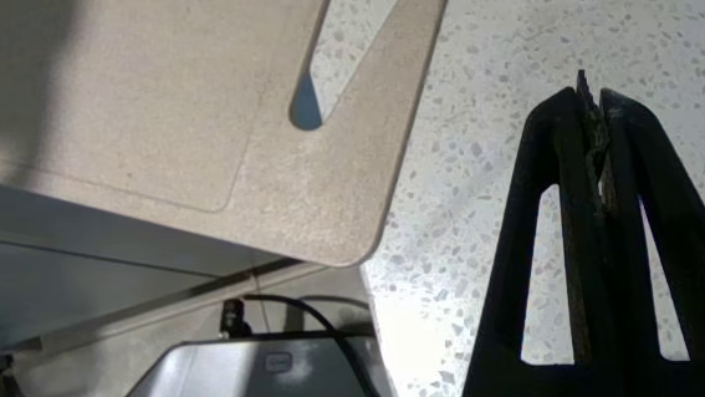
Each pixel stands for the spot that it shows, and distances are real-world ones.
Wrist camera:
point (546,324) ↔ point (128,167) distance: 16 cm.
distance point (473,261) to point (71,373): 100 cm.
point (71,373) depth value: 118 cm.
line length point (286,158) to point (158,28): 7 cm.
